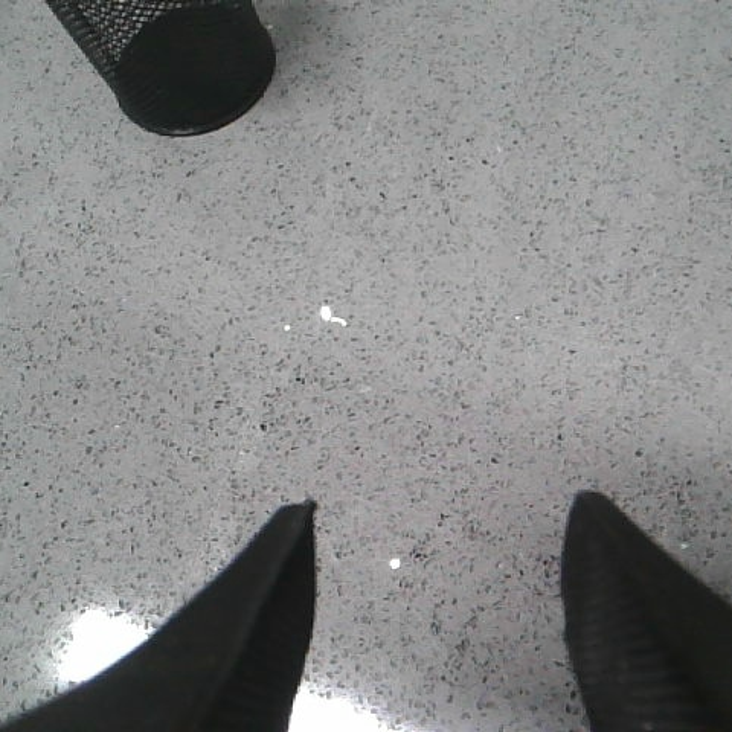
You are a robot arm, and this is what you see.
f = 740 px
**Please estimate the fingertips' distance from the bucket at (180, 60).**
0.291 m

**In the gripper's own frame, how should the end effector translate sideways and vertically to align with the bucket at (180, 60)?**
left: 0.112 m; up: 0.074 m

